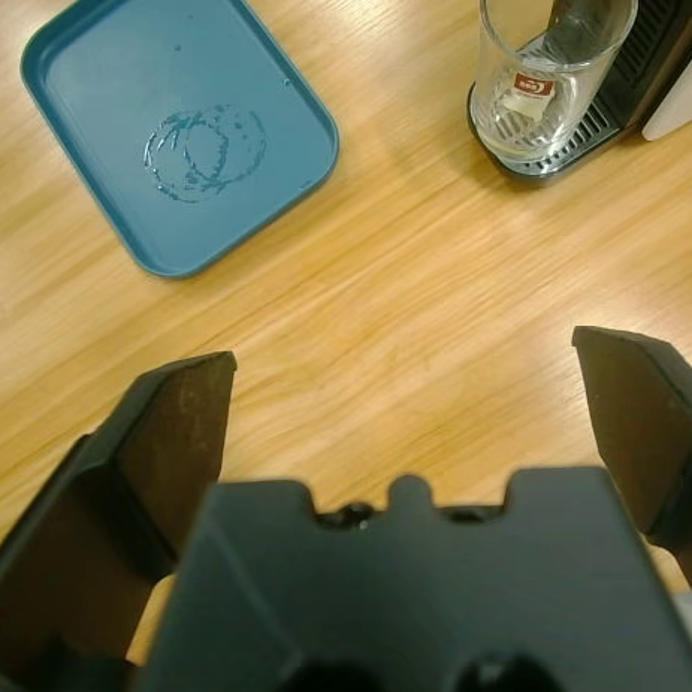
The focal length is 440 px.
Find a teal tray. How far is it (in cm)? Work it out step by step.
Pixel: (97, 87)
Endpoints: (81, 176), (274, 40)
Size in the image = sqrt((274 - 81)^2 + (176 - 40)^2) = 236 px
True size ≈ 17.1 cm
Depth = focal length * true size / size in the image = 440 * 17.1 / 236 = 31.9 cm
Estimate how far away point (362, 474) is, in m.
0.301
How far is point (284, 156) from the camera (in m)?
0.316
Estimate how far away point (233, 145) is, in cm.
31.9
